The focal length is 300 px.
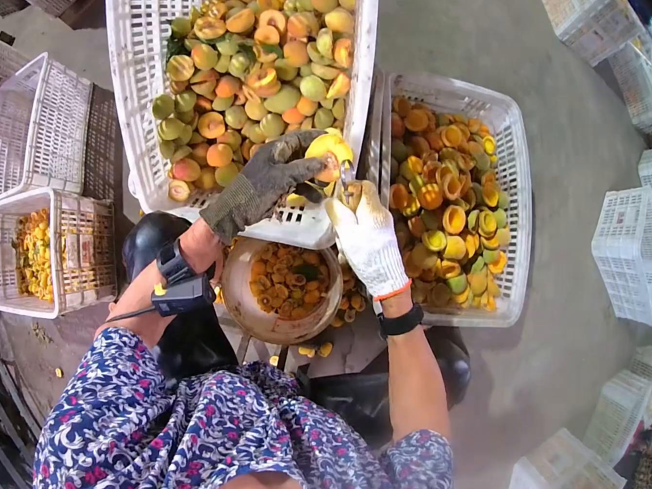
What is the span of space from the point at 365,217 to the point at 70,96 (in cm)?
116.0

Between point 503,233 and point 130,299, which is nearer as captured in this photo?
point 130,299

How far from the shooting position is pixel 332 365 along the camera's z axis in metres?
0.86

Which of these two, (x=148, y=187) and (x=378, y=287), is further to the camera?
(x=148, y=187)

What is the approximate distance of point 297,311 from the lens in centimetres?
83.2

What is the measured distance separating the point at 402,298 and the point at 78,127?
123.5 centimetres

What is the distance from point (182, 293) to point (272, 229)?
0.23 meters

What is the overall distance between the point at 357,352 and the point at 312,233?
0.51 metres

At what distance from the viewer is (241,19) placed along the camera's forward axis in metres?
0.39

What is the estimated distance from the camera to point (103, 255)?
2.569 feet

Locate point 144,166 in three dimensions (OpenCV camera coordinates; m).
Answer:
(-0.316, -0.146, 0.448)

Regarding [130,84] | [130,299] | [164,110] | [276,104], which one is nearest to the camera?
[130,299]

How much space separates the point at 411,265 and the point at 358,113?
0.39m

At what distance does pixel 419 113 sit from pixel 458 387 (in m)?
0.57

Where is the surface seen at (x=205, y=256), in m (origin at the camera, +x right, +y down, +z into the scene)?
(-0.141, 0.014, 0.331)

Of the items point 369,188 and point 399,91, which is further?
point 399,91

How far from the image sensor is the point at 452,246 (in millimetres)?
581

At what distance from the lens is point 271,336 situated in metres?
0.63

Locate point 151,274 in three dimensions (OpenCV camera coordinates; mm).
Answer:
(-204, 35, 307)

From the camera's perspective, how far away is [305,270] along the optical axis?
2.677 feet

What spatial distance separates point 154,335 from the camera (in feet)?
1.07

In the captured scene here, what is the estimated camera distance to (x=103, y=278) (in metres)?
0.77

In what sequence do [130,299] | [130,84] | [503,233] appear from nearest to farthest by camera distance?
[130,299]
[130,84]
[503,233]
